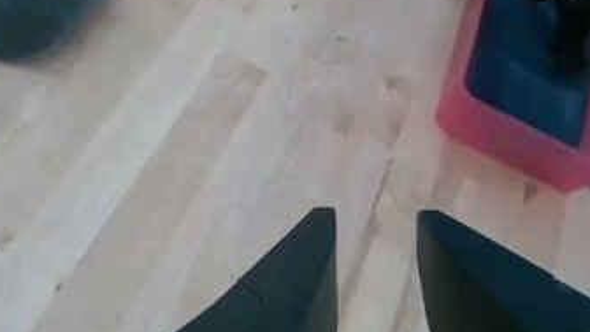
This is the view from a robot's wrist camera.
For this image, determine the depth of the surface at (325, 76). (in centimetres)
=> 55.7 cm
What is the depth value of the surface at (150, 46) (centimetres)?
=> 51.4 cm
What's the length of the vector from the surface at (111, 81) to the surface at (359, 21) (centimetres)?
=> 26.8 cm
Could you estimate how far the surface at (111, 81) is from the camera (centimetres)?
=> 48.8 cm
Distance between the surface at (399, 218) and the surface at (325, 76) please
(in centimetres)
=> 15.7 cm
